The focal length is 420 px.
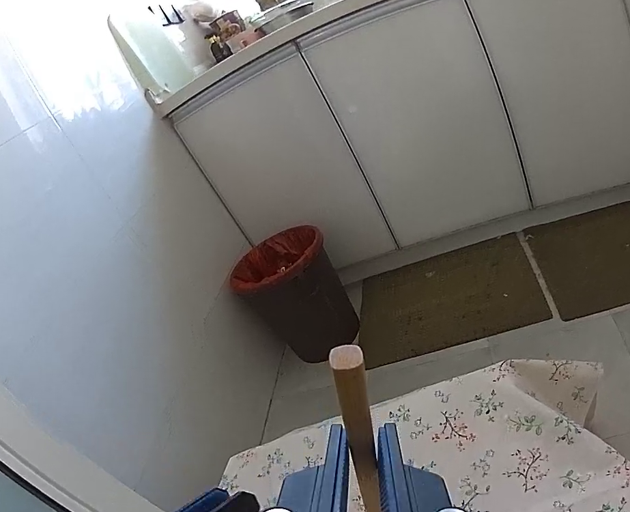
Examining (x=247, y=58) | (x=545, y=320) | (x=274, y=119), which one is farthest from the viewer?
(x=274, y=119)

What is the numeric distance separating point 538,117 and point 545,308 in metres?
0.481

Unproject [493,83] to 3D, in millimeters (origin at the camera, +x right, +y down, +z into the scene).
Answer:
(406, -433, 890)

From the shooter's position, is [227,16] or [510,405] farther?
[227,16]

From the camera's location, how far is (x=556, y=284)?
0.905 metres

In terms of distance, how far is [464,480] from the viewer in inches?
15.76

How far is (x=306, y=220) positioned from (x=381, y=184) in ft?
0.781

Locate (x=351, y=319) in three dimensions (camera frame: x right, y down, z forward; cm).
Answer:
(9.9, 16.9, 111.9)

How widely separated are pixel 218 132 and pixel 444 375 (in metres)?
0.827

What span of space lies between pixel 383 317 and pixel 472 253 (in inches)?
12.72

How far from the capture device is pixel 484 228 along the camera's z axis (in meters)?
1.138

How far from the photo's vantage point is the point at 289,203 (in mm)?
1171

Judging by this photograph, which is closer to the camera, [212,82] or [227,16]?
[212,82]

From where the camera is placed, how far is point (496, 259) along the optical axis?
108.6cm

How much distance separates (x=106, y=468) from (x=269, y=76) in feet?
2.972

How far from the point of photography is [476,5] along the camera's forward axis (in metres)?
0.792

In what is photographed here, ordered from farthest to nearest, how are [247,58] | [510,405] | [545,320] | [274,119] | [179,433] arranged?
1. [274,119]
2. [247,58]
3. [545,320]
4. [179,433]
5. [510,405]

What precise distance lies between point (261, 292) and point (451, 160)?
0.577 m

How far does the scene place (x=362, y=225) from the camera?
3.870 feet

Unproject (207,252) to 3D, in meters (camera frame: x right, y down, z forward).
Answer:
(-0.275, -0.014, 1.063)

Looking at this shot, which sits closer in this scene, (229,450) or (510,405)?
(510,405)

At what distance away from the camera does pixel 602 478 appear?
31.7cm

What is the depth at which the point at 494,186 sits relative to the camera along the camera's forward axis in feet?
3.423
